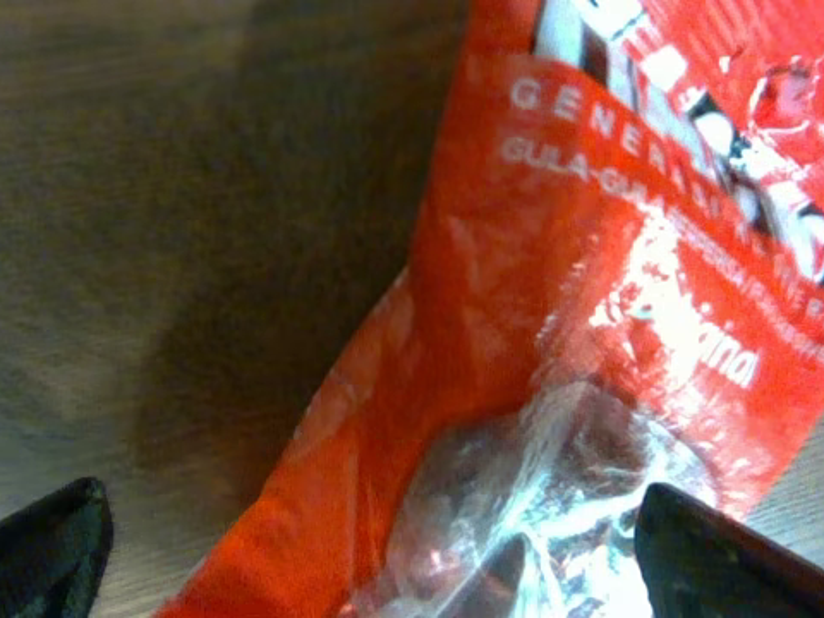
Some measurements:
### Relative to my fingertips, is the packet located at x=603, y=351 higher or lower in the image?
higher

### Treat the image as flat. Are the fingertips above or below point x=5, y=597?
above

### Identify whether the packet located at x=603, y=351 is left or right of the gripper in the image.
right

